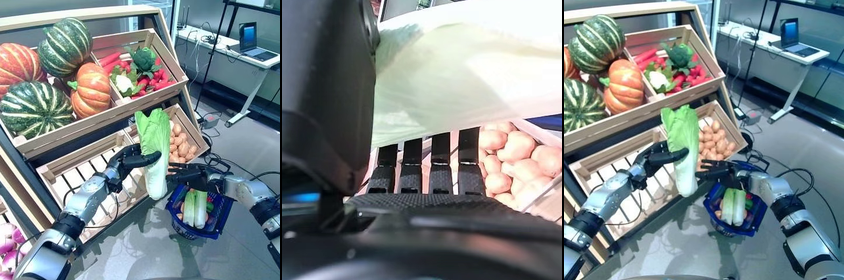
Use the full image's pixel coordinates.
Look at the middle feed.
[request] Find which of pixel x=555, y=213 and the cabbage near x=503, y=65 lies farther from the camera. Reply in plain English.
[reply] Between the cabbage near x=503, y=65 and pixel x=555, y=213, the one that lies farther from the camera is pixel x=555, y=213.
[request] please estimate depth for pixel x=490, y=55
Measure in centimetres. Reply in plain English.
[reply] From where the picture was taken, pixel x=490, y=55 is about 9.6 centimetres away.
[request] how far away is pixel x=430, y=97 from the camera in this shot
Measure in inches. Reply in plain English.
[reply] Pixel x=430, y=97 is at a depth of 4.1 inches.
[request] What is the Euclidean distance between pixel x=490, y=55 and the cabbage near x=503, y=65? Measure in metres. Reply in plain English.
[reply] The vector from pixel x=490, y=55 to the cabbage near x=503, y=65 has a length of 0.009 metres.
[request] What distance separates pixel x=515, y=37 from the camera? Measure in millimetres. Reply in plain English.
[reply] Pixel x=515, y=37 lies at roughly 91 millimetres from the camera.
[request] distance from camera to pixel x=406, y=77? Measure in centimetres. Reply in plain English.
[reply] From the viewpoint of this photo, pixel x=406, y=77 is 9.6 centimetres away.
